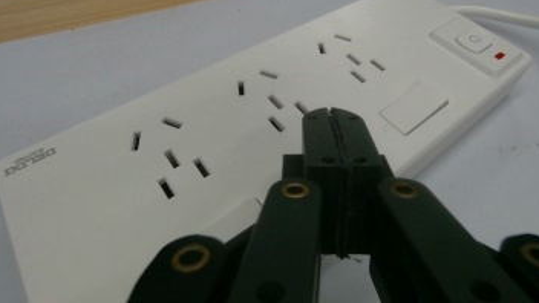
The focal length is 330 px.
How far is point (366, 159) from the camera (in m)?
0.079
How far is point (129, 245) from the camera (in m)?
0.096
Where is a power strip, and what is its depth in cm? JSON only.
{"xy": [156, 175], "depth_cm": 11.0}
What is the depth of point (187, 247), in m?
0.061
